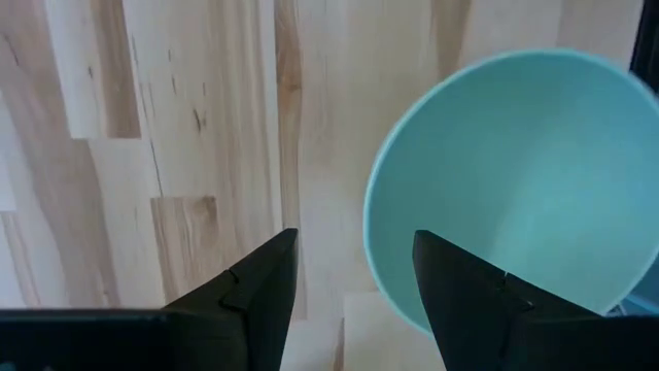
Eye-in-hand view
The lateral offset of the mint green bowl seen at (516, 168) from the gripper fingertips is 10.7 cm to the right.
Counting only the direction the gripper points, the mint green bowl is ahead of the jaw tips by 10.7 cm.
